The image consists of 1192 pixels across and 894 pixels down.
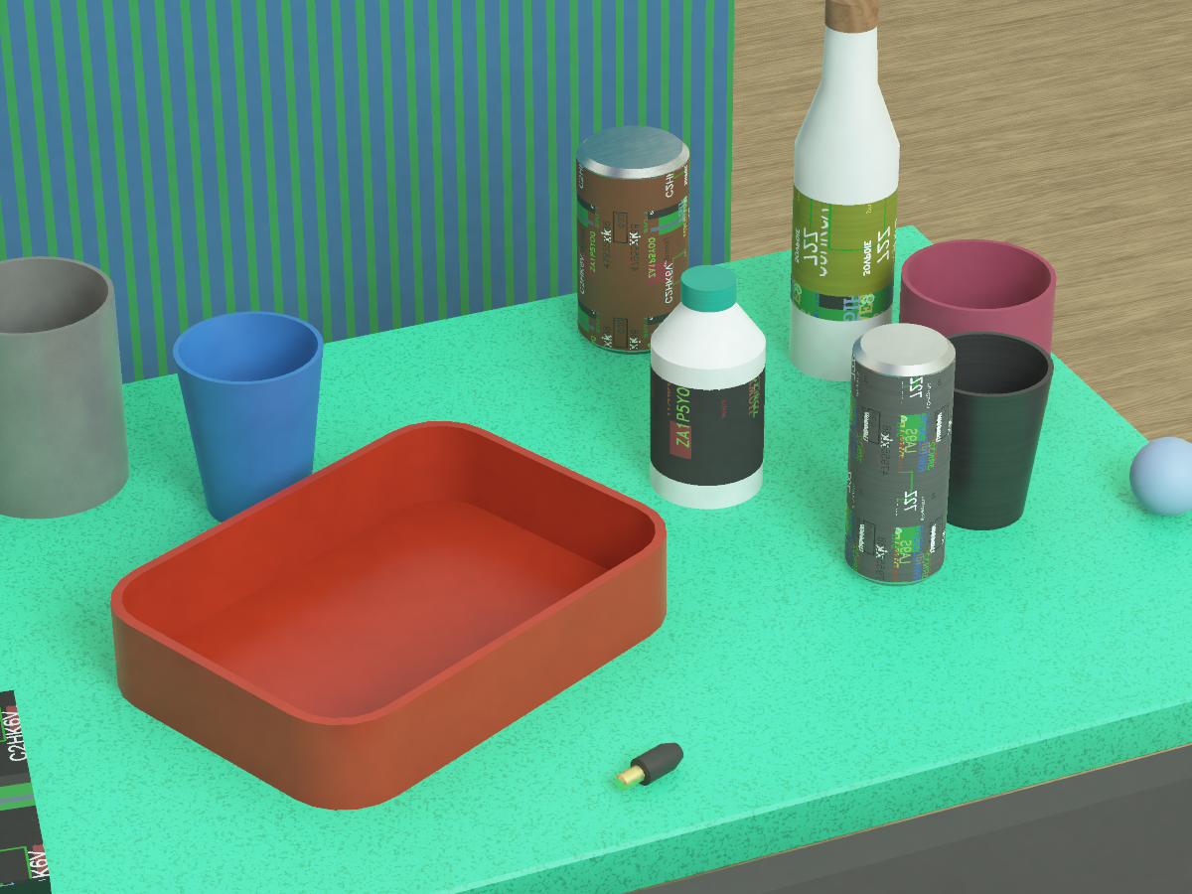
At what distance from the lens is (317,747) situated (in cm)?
162.2

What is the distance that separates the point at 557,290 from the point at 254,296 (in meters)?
0.228

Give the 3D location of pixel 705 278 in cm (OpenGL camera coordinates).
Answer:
(5.9, 9.0, -183.4)

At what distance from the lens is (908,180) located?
12.391 ft

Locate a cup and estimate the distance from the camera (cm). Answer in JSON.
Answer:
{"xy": [250, 404], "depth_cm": 180.5}

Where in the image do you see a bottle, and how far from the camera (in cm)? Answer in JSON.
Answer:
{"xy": [707, 396], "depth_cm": 183.6}

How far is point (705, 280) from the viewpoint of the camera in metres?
1.832

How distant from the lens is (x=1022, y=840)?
139.5 centimetres

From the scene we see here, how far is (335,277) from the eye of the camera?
2368mm

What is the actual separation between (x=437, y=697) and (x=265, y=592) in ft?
0.611

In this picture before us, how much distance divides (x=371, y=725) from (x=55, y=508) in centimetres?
32.6

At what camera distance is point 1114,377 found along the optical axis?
3395mm

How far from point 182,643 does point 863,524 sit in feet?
1.180

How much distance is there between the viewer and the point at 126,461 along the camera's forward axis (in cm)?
189.8

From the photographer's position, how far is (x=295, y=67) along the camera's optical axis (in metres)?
2.277

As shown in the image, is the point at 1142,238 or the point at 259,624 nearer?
the point at 259,624

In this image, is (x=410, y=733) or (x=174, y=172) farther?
(x=174, y=172)

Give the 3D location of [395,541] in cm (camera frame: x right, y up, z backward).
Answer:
(-10.8, -5.1, -184.0)

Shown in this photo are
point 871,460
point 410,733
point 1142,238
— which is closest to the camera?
point 410,733
